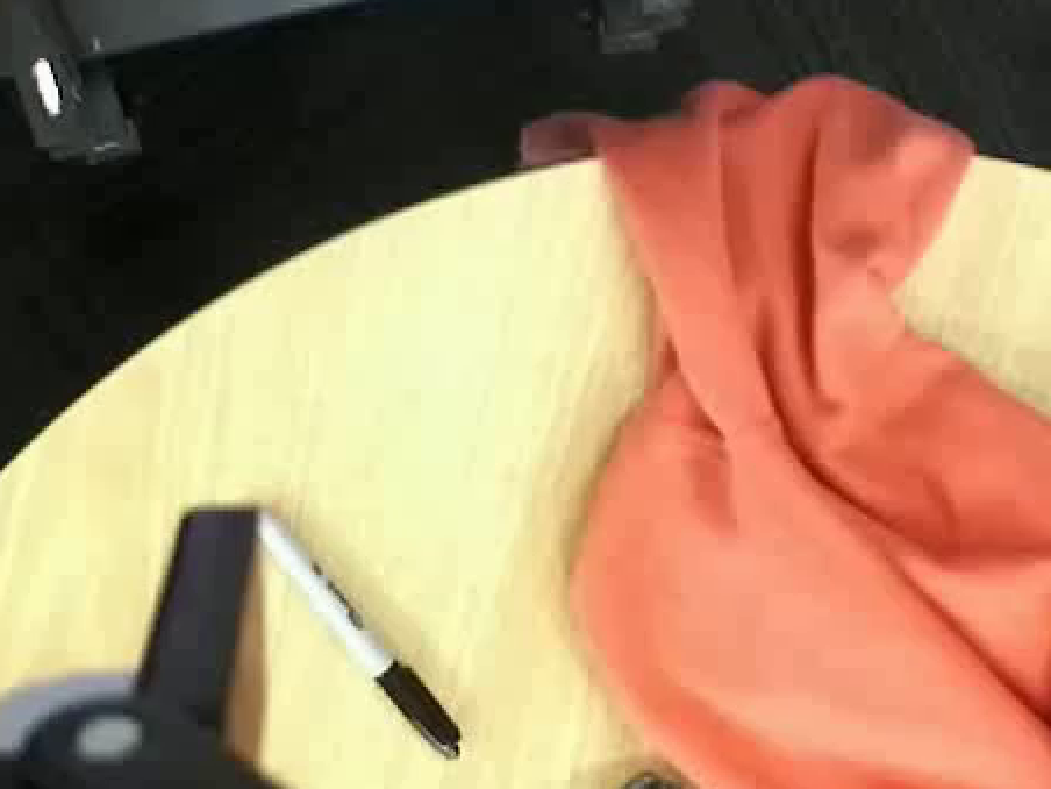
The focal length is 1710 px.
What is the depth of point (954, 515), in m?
0.701
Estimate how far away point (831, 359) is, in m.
0.698
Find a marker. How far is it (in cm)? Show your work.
Pixel: (296, 564)
Edges: (259, 524), (459, 754)
Apparent size = √((459 − 259)² + (754 − 524)²) = 305 px
Real size ≈ 13.5 cm
Distance from the camera = focal length × real size / apparent size = 1710 × 13.5 / 305 = 75.7 cm
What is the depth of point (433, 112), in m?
1.429
